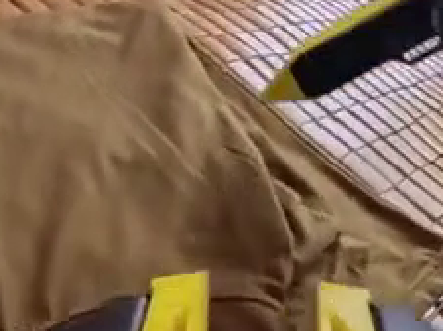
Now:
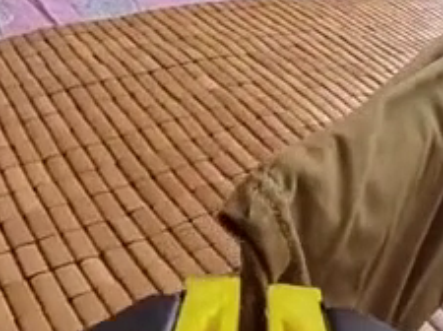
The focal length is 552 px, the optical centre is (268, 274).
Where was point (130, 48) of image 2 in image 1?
out of view
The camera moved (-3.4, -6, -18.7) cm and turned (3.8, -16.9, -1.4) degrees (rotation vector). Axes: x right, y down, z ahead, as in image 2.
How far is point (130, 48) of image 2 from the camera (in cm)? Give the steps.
Same point in image 1: out of view, so can't triangulate
Depth by eye ≈ 77.8 cm
